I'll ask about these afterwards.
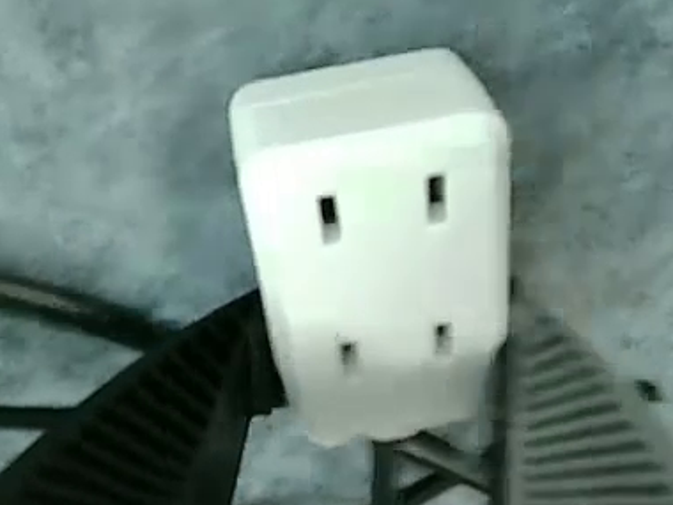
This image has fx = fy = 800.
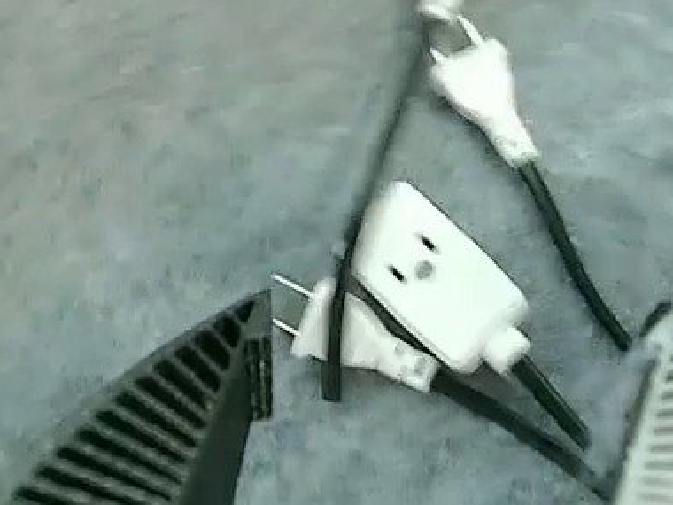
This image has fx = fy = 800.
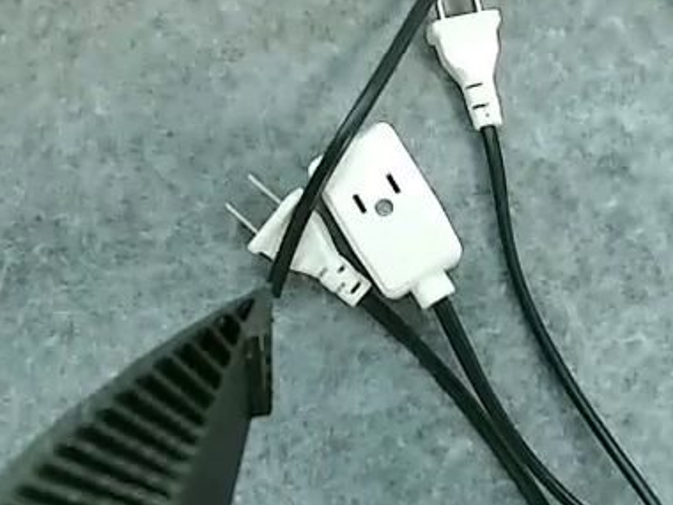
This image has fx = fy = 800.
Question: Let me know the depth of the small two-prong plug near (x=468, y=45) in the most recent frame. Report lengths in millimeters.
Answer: 260 millimeters

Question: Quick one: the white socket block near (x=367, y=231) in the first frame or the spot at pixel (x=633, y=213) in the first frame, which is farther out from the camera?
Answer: the spot at pixel (x=633, y=213) in the first frame

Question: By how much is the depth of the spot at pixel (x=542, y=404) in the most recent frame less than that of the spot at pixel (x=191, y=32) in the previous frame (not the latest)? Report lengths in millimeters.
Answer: 40 millimeters

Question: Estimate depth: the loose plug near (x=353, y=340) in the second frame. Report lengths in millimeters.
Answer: 226 millimeters

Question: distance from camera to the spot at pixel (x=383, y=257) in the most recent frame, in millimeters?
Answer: 240 millimeters

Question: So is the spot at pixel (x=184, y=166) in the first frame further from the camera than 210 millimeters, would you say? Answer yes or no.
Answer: no

